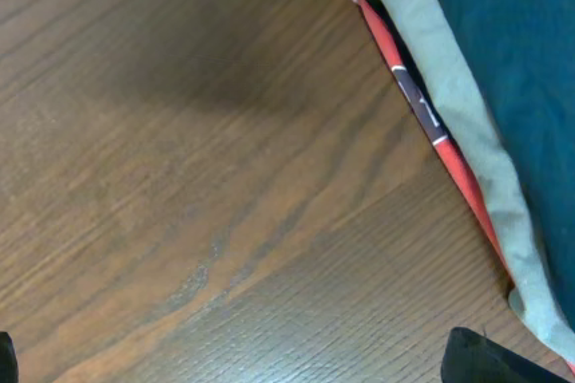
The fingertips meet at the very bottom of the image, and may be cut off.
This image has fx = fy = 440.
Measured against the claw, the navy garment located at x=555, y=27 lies right.
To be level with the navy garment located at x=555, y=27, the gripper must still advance 0.13 metres.
